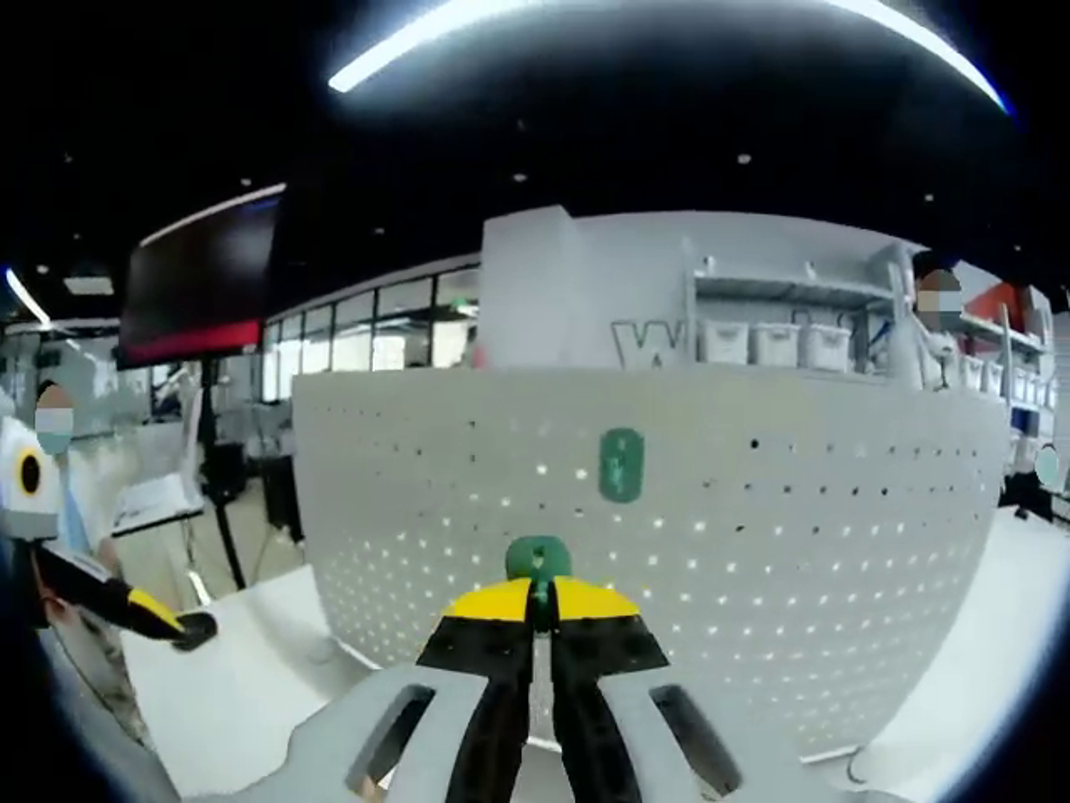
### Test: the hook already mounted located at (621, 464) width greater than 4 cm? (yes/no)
no

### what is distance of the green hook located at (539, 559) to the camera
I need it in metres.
Roughly 0.122 m.

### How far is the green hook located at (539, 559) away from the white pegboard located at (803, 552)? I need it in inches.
It's about 6.8 in.

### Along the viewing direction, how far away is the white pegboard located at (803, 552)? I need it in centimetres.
The white pegboard located at (803, 552) sits about 16.3 cm away.

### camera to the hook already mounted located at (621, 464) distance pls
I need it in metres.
That's 0.205 m.

